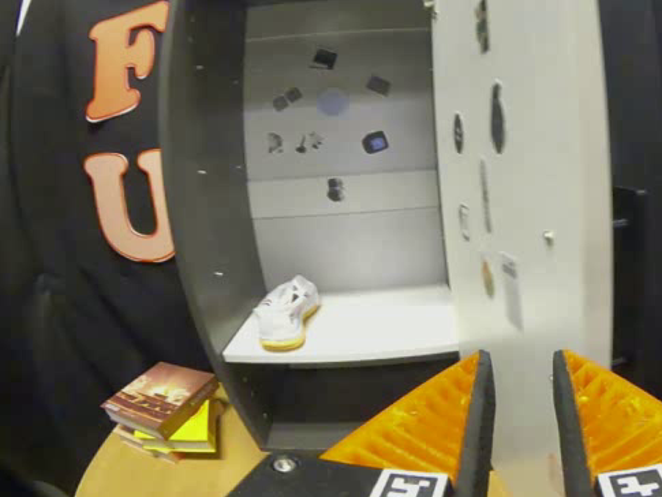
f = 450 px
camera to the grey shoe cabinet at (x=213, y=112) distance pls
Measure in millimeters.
Approx. 652 millimeters.
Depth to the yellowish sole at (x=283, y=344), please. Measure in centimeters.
Approx. 59.5 centimeters.
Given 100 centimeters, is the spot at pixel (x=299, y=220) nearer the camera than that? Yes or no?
Yes.
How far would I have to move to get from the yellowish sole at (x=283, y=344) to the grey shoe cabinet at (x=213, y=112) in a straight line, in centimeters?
Approx. 38.9 centimeters.
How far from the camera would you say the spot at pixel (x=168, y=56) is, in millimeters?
Approx. 488 millimeters.
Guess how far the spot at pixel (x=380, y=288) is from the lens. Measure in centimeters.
Approx. 83.4 centimeters.
